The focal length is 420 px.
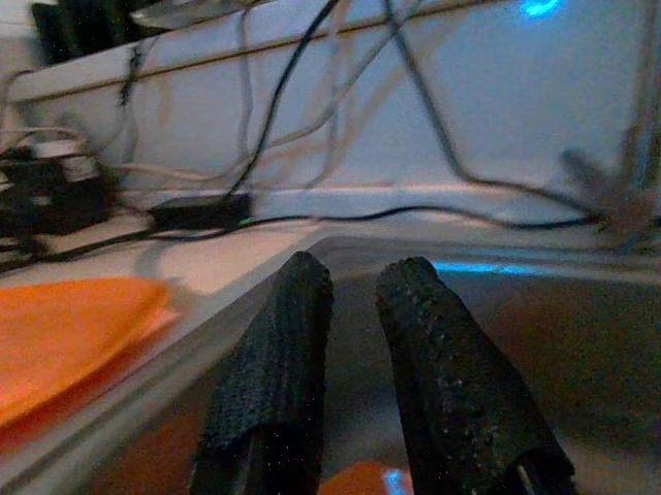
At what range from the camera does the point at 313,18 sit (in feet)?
1.304

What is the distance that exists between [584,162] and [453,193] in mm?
137

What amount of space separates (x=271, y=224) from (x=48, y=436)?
32.8 centimetres

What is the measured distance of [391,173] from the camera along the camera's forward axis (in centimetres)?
44.7

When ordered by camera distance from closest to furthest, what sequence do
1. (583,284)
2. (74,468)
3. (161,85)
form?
1. (74,468)
2. (583,284)
3. (161,85)

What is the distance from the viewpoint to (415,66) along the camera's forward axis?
0.383 meters

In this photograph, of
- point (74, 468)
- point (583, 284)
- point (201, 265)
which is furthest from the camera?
point (201, 265)

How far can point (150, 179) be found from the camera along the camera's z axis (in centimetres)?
62.9

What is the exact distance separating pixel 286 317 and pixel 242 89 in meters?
0.459

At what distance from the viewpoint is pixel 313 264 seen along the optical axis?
99 millimetres

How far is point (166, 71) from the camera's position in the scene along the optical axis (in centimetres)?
53.2

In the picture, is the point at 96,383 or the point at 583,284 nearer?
the point at 96,383

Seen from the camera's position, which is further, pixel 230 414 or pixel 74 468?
pixel 74 468

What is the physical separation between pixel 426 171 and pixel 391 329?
1.196 ft

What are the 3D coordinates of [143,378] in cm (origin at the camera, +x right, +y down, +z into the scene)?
(-11.3, 8.2, 24.8)

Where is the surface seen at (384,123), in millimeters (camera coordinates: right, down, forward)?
(55, -123, 423)

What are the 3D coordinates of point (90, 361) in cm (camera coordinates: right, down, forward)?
(-14.5, 7.1, 24.8)

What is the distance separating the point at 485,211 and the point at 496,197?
16mm

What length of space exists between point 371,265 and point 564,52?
0.773 ft

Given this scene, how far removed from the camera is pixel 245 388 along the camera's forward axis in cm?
6.2

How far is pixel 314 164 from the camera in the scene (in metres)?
0.485

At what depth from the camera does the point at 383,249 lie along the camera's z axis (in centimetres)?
38.6

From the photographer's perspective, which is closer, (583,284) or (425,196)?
(583,284)
